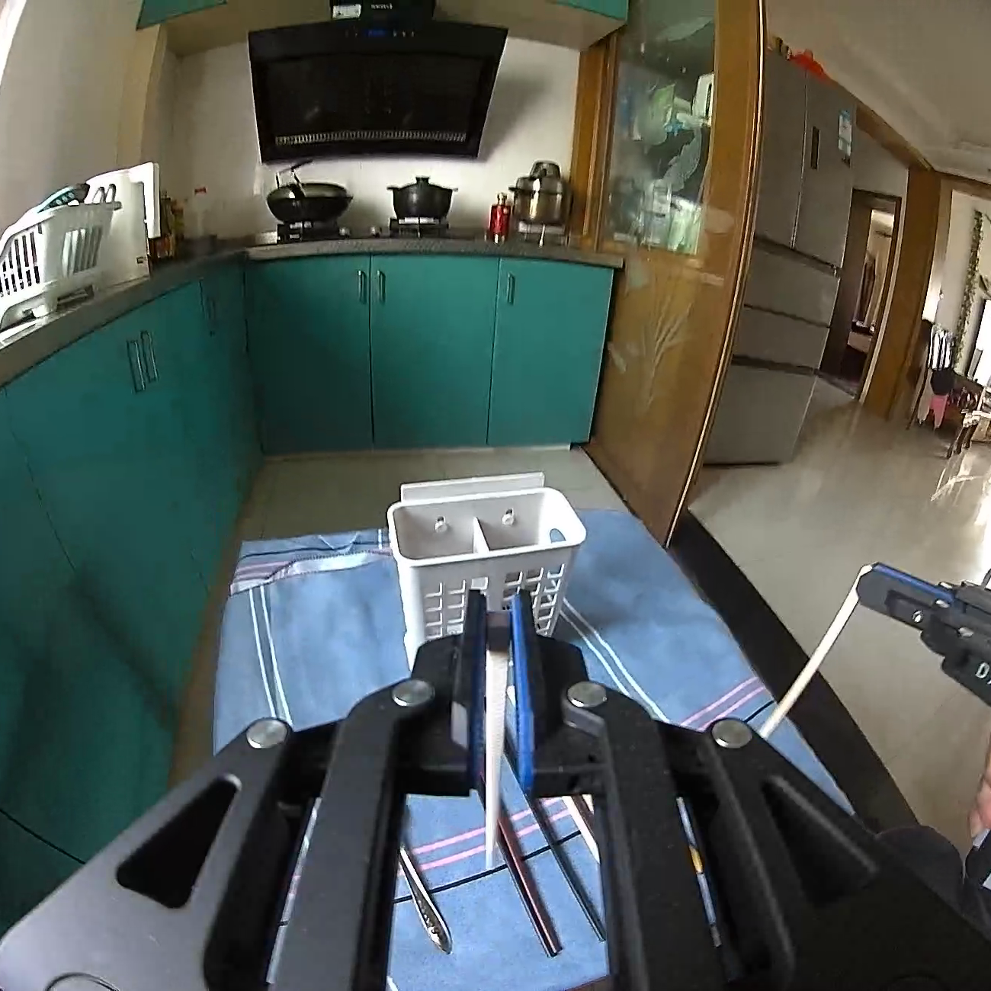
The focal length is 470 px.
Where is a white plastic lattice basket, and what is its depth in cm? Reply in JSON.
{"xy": [502, 534], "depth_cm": 41.2}
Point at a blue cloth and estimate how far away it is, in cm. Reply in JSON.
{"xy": [312, 627], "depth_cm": 43.6}
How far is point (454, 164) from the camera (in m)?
1.614
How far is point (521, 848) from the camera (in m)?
0.272
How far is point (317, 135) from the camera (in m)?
1.346
